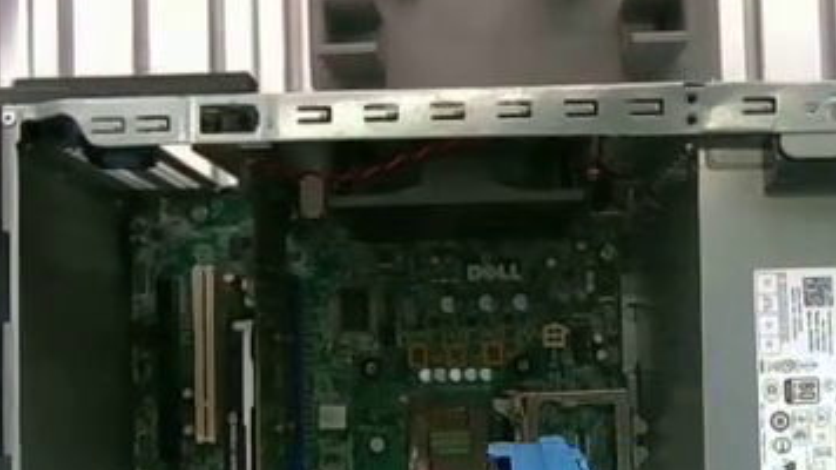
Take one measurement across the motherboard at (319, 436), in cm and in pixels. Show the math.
Actual size ≈ 24.3 cm
Endpoints: (136, 438), (634, 435)
Size in pixels = sqrt((634 - 136)^2 + (438 - 435)^2) = 498 px
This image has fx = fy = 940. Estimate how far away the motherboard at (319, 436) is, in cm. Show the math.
Distance = focal length * actual size / size in pixels = 940 * 24.3 / 498 = 45.9 cm
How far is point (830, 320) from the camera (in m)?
0.32
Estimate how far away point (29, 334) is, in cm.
32.5
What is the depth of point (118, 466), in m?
0.44
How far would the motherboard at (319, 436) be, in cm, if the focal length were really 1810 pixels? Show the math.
Distance = focal length * actual size / size in pixels = 1810 * 24.3 / 498 = 88.3 cm
